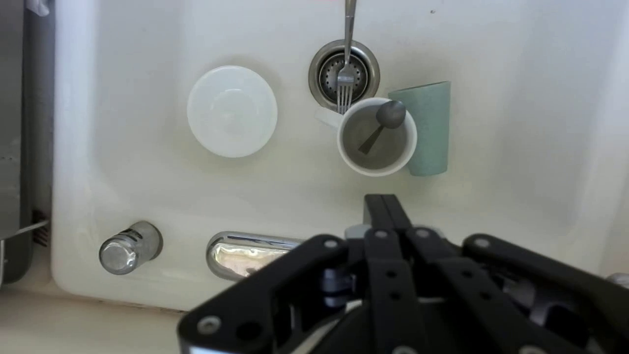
When the white mug is moved to the white saucer at pixel [232, 104], does it go right or left in the photo?

left

As the image shows it, is the white saucer at pixel [232, 104] left or right of the green cup?

left

Is the white saucer at pixel [232, 104] less broad than 97 mm?

No.

Which direction in the image, down or up, should the white mug be moved toward the green cup?

up

vertically in the picture, does the white saucer at pixel [232, 104] go down or up to reach the white mug?

down

